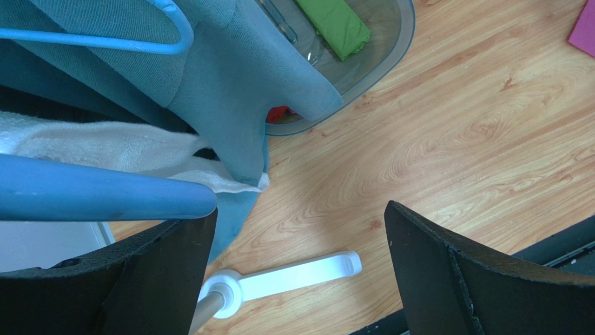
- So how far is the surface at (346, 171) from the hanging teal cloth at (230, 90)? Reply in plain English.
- The vector from the surface at (346, 171) to the hanging teal cloth at (230, 90) has a length of 10.0 inches.
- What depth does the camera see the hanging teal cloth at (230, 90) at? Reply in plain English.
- The depth of the hanging teal cloth at (230, 90) is 7.7 inches.
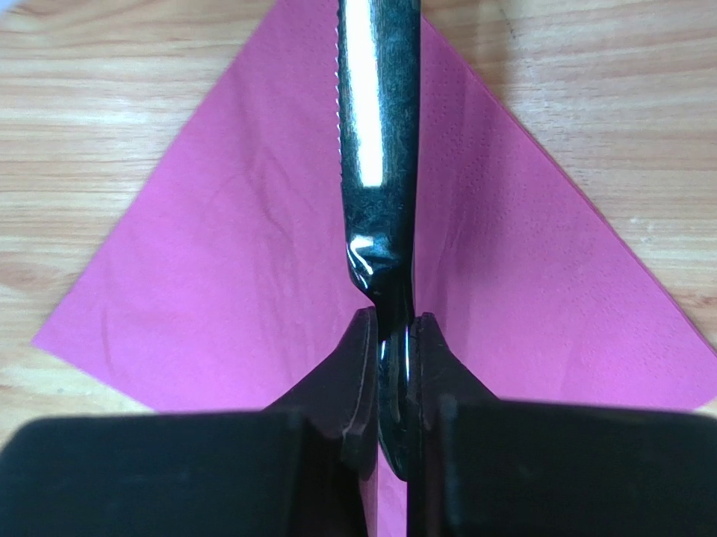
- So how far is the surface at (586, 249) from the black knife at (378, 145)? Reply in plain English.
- The vector from the surface at (586, 249) to the black knife at (378, 145) has a length of 3.2 inches.
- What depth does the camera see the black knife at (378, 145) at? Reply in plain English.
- The depth of the black knife at (378, 145) is 4.6 inches.
